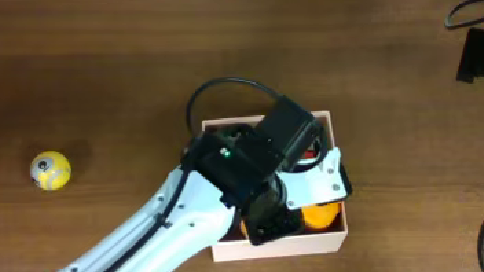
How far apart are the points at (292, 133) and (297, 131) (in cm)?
0.6
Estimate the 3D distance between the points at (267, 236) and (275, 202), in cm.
6.1
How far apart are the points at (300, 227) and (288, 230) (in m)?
0.014
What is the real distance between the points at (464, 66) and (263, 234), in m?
0.336
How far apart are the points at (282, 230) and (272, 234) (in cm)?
1.2
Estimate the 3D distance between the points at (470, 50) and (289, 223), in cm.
32.4
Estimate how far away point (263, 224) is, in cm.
71.9
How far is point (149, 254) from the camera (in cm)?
48.1
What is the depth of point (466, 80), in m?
0.789
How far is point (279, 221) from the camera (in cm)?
71.4
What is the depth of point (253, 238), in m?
0.719
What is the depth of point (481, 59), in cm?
76.3
